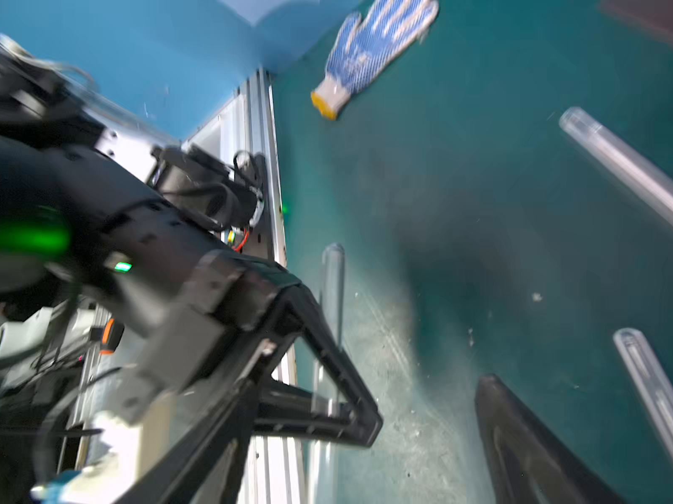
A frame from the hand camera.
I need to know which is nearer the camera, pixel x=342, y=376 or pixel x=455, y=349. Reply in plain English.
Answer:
Pixel x=342, y=376 and pixel x=455, y=349 differ in depth, and the closer of them is pixel x=342, y=376.
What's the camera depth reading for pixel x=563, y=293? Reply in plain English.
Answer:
From where the picture was taken, pixel x=563, y=293 is about 20.5 cm away.
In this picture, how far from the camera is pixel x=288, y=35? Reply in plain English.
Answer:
The distance between the lens and pixel x=288, y=35 is 50.7 cm.
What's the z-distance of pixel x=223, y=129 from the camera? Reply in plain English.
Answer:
The image puts pixel x=223, y=129 at a depth of 58.4 cm.
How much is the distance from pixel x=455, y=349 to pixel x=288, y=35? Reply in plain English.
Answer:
From pixel x=455, y=349 to pixel x=288, y=35 it is 55.5 cm.
